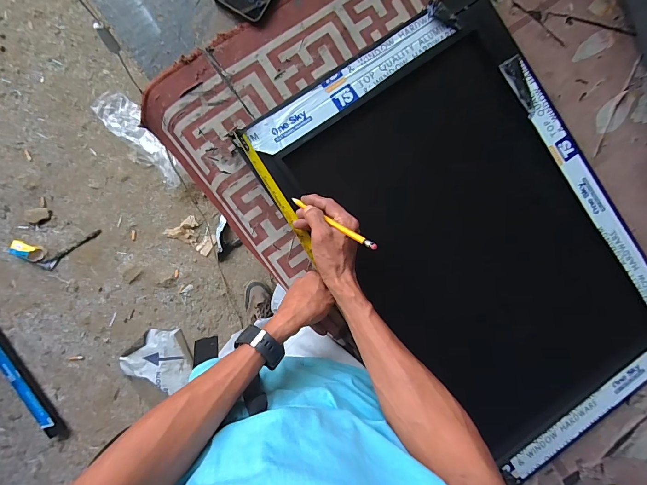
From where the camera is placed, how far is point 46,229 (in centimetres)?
115.0

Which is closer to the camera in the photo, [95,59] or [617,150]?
[617,150]

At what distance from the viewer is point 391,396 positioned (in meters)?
0.363

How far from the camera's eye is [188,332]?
1.219m

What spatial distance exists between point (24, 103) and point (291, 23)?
46.73 inches

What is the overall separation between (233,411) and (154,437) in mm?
98

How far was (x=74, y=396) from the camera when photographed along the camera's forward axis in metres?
1.148

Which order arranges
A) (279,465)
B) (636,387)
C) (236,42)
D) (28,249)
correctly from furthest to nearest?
(28,249) > (636,387) > (236,42) > (279,465)

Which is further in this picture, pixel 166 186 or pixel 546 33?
pixel 166 186

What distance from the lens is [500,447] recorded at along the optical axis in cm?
55.1

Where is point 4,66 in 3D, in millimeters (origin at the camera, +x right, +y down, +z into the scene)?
(-1091, -603, 1144)

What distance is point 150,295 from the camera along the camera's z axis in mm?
1194

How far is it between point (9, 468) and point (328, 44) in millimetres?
1623

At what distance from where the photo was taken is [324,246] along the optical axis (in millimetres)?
406

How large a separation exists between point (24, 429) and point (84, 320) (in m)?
0.402

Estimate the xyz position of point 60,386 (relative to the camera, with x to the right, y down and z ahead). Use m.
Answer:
(-0.903, 0.493, 1.147)

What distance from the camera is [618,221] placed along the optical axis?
54.5 cm

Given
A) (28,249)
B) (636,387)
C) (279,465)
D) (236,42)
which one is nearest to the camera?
(279,465)

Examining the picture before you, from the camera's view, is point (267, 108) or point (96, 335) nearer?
point (267, 108)

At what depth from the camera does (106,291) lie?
1174mm

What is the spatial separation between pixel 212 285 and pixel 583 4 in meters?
1.202

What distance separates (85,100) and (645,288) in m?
1.611

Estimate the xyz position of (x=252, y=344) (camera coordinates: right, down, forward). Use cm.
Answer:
(-7.7, 11.1, 36.3)
